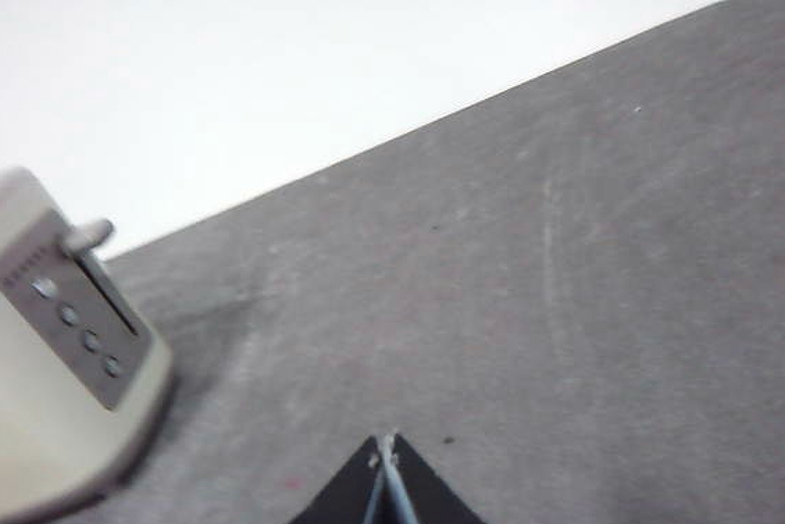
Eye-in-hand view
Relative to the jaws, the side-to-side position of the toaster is 20.0 cm to the left.
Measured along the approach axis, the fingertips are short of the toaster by 20.4 cm.
